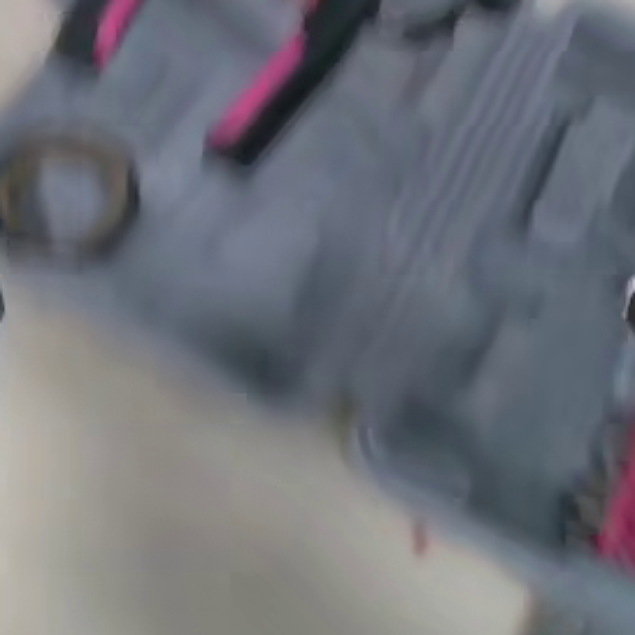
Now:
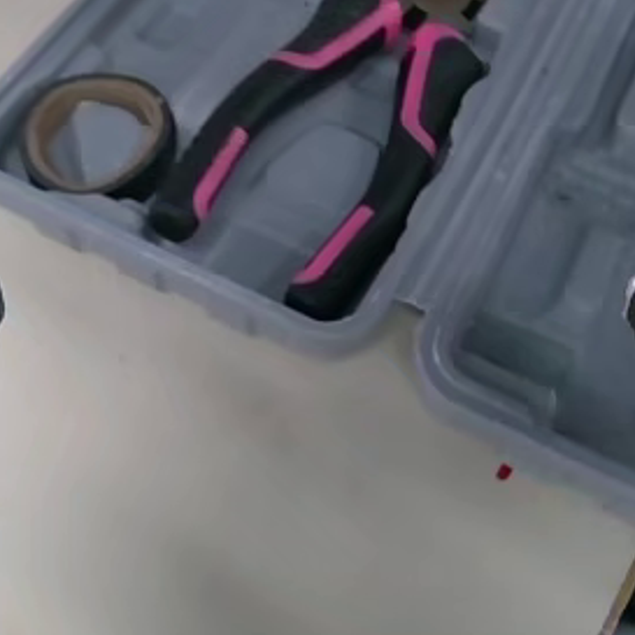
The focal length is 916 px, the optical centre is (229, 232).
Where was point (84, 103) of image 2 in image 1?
[52, 160]
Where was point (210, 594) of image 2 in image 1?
out of view
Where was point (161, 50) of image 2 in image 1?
[124, 109]
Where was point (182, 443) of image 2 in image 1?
[140, 498]
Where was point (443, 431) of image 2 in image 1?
[370, 494]
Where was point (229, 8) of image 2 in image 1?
[188, 71]
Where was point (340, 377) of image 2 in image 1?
[282, 441]
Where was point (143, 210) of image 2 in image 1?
[107, 272]
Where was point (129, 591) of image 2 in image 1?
out of view
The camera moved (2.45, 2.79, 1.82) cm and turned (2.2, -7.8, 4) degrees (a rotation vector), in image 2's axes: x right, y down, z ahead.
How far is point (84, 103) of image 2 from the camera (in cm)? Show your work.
Match in image 1: (52, 160)
Lens distortion: small
Corrected for the turn = (52, 160) rotated by (-2.2, 7.8, -4) degrees = (176, 204)
Parallax in y = 204 - 103 = 101 px
Pixels from centre = 204 - 232 = -28 px
Depth = (focal length * move down - pixels from centre * move ahead) / parallax = (916 * 2.79 - (-28) * 1.82) / 101 = (2555.64 - (-50.96)) / 101 = 2606.6 / 101 = 25.8 cm
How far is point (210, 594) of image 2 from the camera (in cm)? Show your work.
Match in image 1: out of view, so can't triangulate
Estimated depth ≈ 19.1 cm
